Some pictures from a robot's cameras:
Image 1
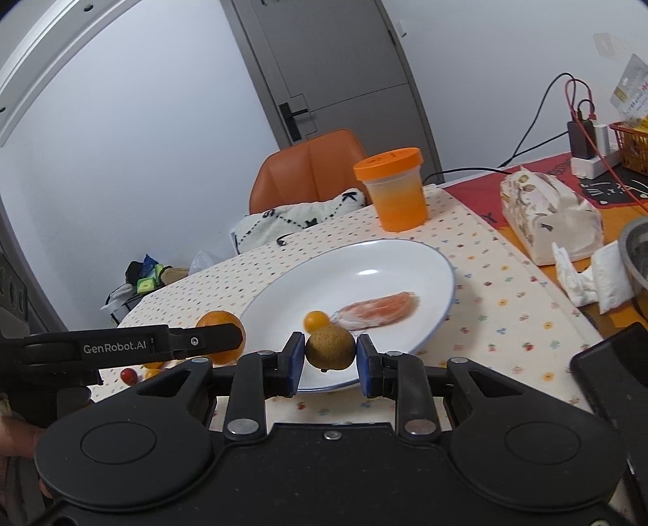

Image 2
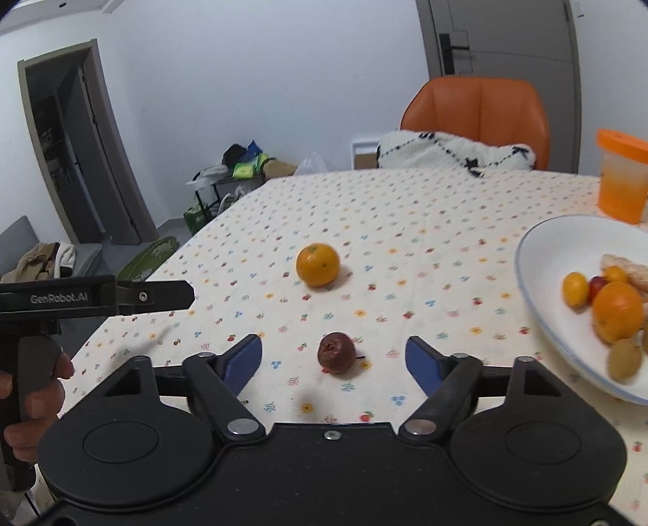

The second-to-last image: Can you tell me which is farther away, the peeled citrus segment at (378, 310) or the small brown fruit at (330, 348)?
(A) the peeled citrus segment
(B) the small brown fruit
A

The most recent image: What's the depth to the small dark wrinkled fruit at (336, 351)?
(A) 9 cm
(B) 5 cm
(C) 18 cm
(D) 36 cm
C

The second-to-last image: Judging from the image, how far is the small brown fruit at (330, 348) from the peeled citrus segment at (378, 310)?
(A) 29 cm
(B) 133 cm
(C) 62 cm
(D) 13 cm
D

